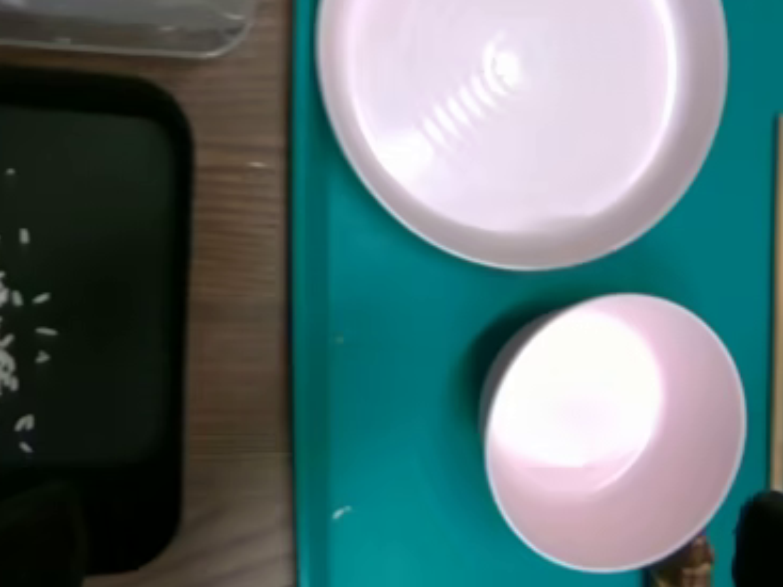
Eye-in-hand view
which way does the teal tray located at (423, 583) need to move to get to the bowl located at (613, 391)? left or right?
Right.
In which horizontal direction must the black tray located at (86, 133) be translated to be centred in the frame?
Right.
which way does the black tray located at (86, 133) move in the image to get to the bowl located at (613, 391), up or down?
Down.
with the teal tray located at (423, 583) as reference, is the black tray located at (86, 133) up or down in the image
Up.
